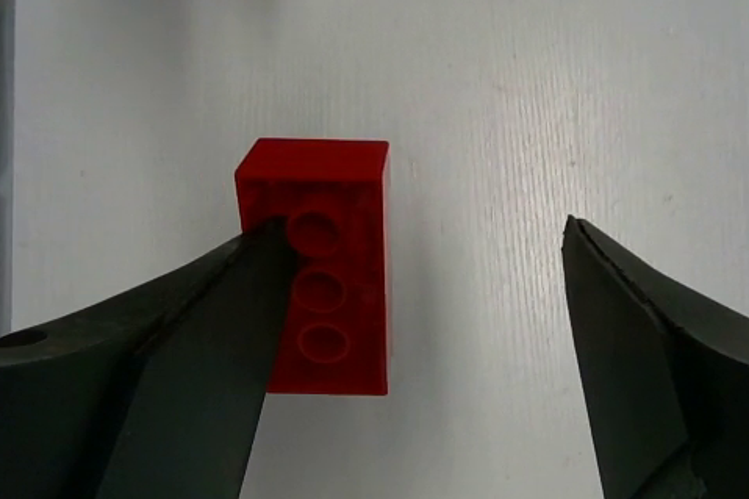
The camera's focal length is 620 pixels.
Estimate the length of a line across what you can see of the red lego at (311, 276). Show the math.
True size ≈ 6.5 cm
Edges: (311, 139), (312, 393)
Apparent size = √((312 - 311)² + (393 - 139)²) = 254 px
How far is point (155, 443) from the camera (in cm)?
8.2
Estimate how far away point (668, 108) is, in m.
0.326
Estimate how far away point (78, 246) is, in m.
0.313
